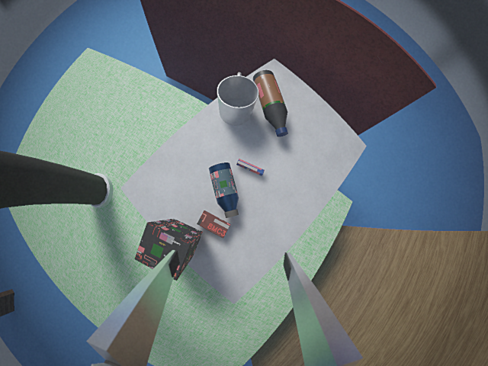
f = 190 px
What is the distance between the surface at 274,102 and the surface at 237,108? about 106 mm
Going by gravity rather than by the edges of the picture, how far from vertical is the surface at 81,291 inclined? about 90 deg
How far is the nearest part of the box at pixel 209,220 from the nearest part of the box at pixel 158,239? about 12 mm
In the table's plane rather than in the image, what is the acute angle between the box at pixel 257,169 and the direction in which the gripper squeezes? about 23 deg
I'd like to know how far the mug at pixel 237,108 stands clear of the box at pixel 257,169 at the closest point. about 92 mm
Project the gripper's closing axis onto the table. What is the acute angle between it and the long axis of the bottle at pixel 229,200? about 74 deg
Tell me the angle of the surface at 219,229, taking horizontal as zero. about 0 deg
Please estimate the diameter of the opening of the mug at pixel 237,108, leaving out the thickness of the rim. about 88 mm
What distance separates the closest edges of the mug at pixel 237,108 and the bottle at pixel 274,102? about 22 mm
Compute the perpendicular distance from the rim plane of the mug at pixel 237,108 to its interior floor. about 92 mm
